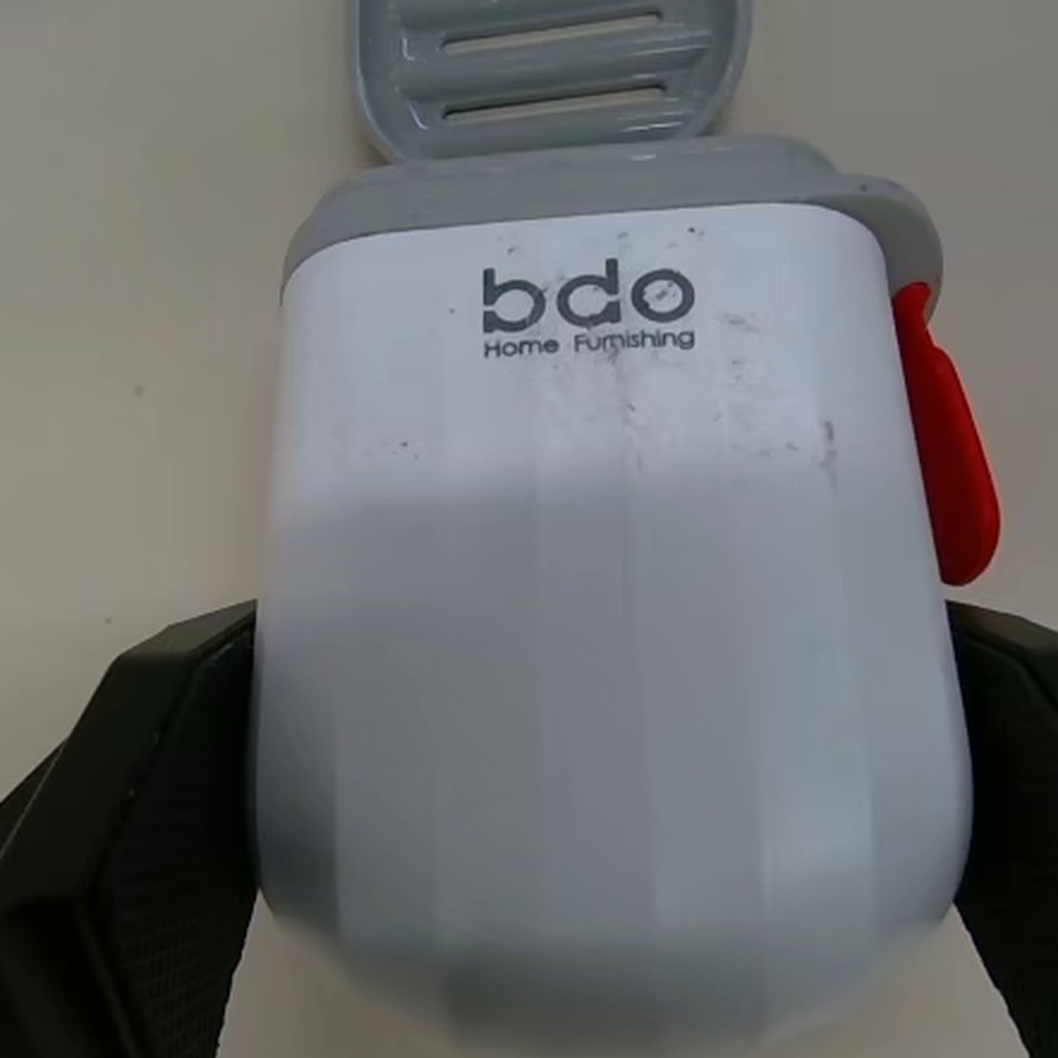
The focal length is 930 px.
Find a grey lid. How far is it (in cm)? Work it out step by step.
Position in the image: (458, 77)
Opposite edges: (355, 80), (736, 80)
Size in pixels = 736 − 355 = 381 px
Actual size ≈ 5.1 cm
Distance from the camera = focal length × actual size / size in pixels = 930 × 5.1 / 381 = 12.4 cm
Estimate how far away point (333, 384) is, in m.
0.09
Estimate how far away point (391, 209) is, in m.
0.09
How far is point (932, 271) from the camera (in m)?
0.10
